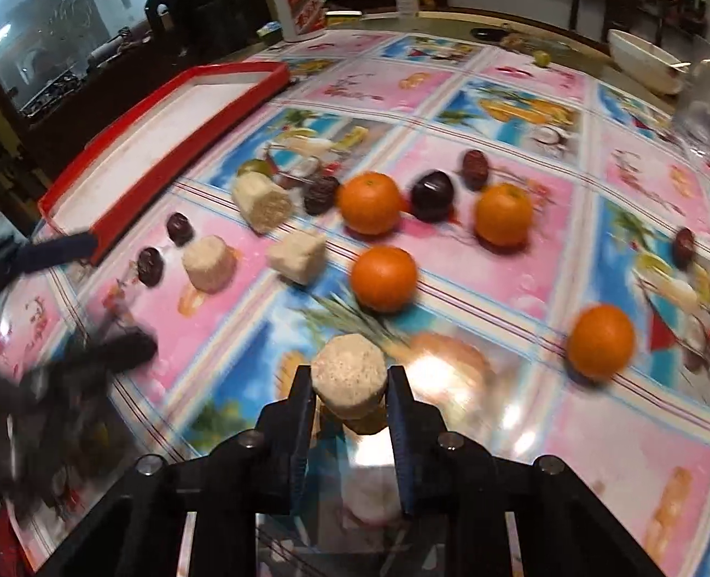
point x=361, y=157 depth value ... 0.237 m.
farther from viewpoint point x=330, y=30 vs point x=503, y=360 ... Point x=330, y=30.
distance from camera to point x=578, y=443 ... 0.116 m.
